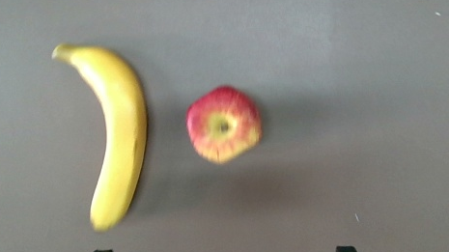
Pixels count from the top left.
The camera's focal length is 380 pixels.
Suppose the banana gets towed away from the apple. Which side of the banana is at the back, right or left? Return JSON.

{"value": "right"}

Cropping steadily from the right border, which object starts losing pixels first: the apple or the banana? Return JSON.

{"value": "the apple"}

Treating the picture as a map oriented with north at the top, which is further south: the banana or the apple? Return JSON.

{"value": "the apple"}

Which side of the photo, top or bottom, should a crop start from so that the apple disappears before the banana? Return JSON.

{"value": "bottom"}

